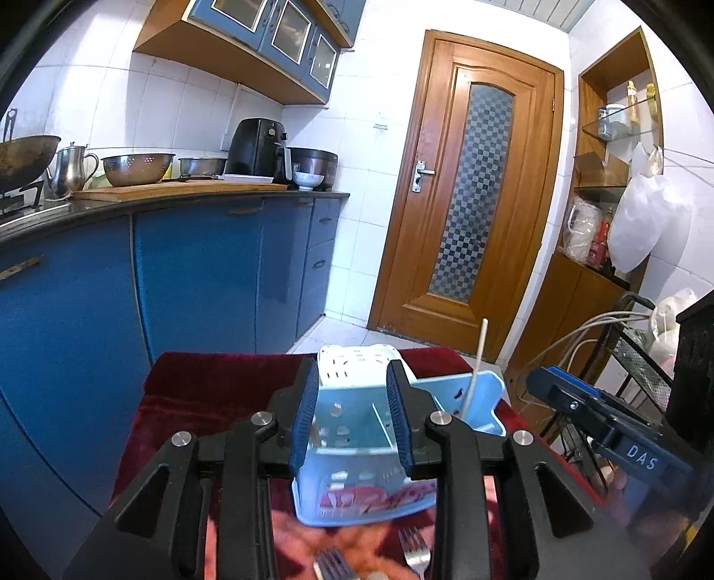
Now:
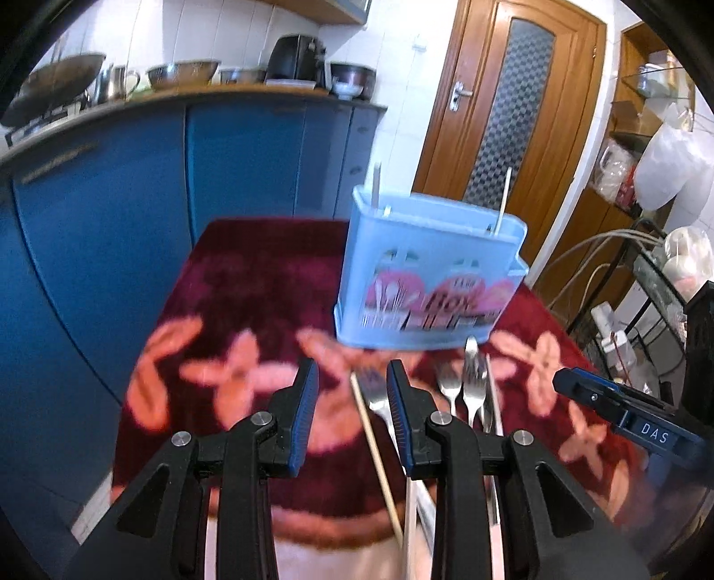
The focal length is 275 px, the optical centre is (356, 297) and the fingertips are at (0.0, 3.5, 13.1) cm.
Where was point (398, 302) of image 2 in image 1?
[355, 503]
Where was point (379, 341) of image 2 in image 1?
[342, 521]
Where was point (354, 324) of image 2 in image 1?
[313, 510]
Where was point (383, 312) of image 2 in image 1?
[340, 508]
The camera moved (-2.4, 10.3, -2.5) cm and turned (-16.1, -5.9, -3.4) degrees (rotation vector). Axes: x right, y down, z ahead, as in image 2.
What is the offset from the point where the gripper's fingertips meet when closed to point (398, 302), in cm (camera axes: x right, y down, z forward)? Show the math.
In image 1: (355, 503)
Lens distortion: too large to triangulate
Depth by eye: about 23.6 cm
Right of the camera = (x - centre x) * depth / focal length = (398 - 356) * 23.6 / 275 = 3.6 cm
Down from the camera = (y - centre y) * depth / focal length = (302 - 297) * 23.6 / 275 = 0.4 cm
Offset = (right, down, depth) - fingertips = (3.6, 0.4, 23.6) - (0.0, 3.5, 13.1) = (3.6, -3.1, 10.5) cm
Between the fingers? no
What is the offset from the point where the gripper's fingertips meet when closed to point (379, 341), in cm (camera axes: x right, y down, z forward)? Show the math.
In image 1: (342, 521)
Lens distortion: too large to triangulate
Depth by eye: about 26.5 cm
Right of the camera = (x - centre x) * depth / focal length = (379 - 356) * 26.5 / 275 = 2.2 cm
Down from the camera = (y - centre y) * depth / focal length = (341 - 297) * 26.5 / 275 = 4.2 cm
Offset = (right, down, depth) - fingertips = (2.2, 4.2, 26.5) - (0.0, 3.5, 13.1) = (2.2, 0.7, 13.4) cm
Between the fingers? no
